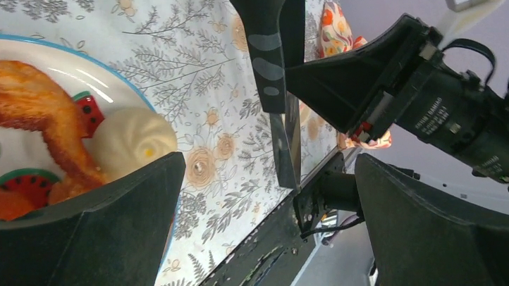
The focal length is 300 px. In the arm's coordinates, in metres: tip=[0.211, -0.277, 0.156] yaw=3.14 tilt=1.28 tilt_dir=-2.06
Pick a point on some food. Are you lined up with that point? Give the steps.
Food: pixel (135, 138)
Going straight down, the gripper lands at: (108, 158)
Gap right in the image: about -0.006 m (measured in the arm's xy plane; from this camera angle, the point appears right of the landing spot)
Gap up in the image: about 0.014 m
Image right, in the arm's axes = (cos(yaw), sin(yaw)) = (cos(3.14), sin(3.14)) = (-1.000, 0.002)
Image up, in the arm's axes = (-sin(yaw), cos(yaw)) = (-0.002, -1.000)
Move = gap right * image right + gap up * image up = -0.006 * (-1.000, 0.002) + 0.014 * (-0.002, -1.000) = (0.006, -0.014) m
New position = tip + move = (0.211, -0.277) + (0.006, -0.014) = (0.217, -0.291) m
Length of the move = sqrt(0.006^2 + (-0.014)^2) = 0.015 m
Lined up (within 0.02 m)? 0.015 < 0.02, so yes
